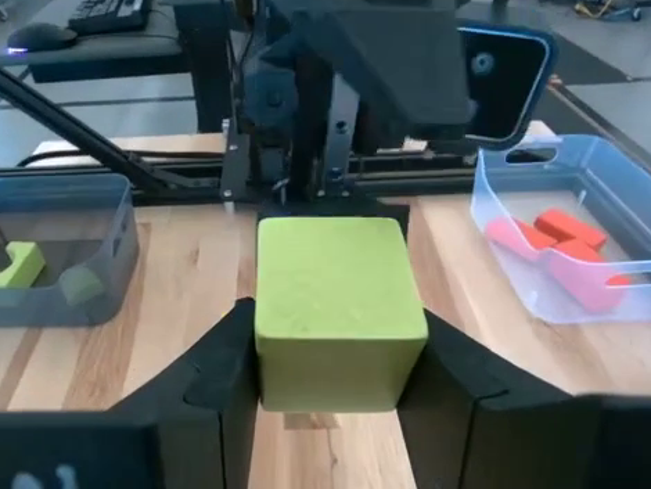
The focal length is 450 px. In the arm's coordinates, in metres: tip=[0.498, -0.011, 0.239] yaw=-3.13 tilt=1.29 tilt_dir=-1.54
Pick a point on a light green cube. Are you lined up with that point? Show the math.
Light green cube: pixel (338, 312)
Spot straight below the gripper: (314, 321)
Error right in the picture ≈ 0.003 m
Error up in the picture ≈ -0.020 m
Picture right, in the arm's axes = (cos(yaw), sin(yaw)) = (cos(-3.13), sin(-3.13)) = (-1.000, -0.012)
Picture up, in the arm's axes = (-sin(yaw), cos(yaw)) = (0.012, -1.000)
Move = error right * picture right + error up * picture up = 0.003 * (-1.000, -0.012) + (-0.020) * (0.012, -1.000) = (-0.003, 0.020) m
Goal = tip + move = (0.498, -0.011) + (-0.003, 0.020) = (0.495, 0.009) m
Distance to move = sqrt((-0.003)^2 + 0.020^2) = 0.02022 m
Lined up (within 0.02 m)? 0.02022 >= 0.02, so no
